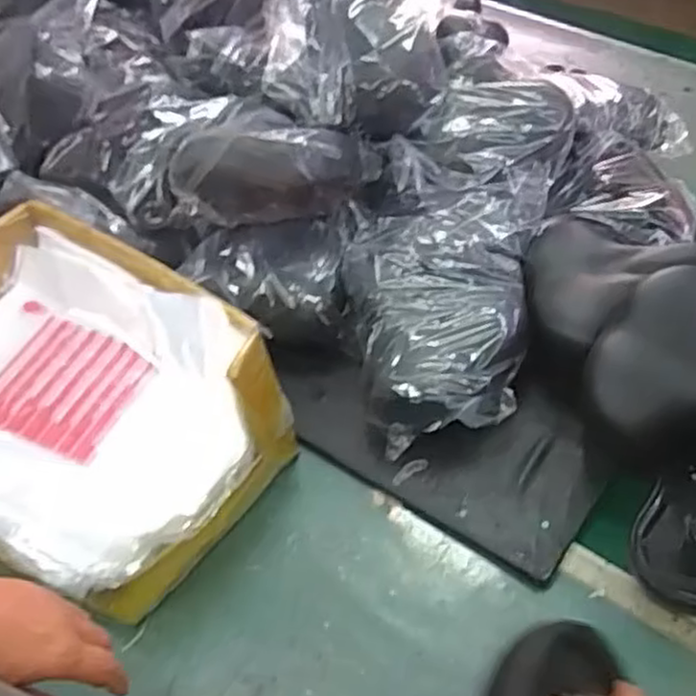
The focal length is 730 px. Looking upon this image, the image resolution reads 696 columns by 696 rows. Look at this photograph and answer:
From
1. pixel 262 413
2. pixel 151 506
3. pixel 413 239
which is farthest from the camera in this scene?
pixel 413 239

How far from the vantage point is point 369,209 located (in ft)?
3.736

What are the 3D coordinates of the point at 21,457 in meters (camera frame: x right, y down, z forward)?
(-0.357, 0.127, 0.871)

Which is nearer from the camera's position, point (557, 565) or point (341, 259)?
point (557, 565)

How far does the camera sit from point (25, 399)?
926 millimetres

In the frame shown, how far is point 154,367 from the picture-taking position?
0.917 metres

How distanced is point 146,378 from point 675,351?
24.48 inches

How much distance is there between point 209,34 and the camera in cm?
114.4

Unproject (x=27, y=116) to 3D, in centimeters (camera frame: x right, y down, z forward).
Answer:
(-41.4, -29.9, 108.7)

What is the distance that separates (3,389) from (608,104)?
98.3 centimetres

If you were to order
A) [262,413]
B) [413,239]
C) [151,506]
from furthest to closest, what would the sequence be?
[413,239]
[262,413]
[151,506]

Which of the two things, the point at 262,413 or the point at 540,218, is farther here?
the point at 540,218

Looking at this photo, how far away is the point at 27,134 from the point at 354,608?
76.4cm

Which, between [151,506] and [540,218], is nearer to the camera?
[151,506]

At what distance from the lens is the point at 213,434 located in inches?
32.03

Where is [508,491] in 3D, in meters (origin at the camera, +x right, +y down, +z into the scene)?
(0.197, 0.176, 0.868)

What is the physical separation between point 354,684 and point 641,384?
1.559 ft

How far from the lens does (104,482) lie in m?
0.831

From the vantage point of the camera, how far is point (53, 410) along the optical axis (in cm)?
91.3

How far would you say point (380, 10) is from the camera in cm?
105.9

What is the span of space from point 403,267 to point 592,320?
255 mm

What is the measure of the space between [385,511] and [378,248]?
348mm

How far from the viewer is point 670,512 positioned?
0.771 m
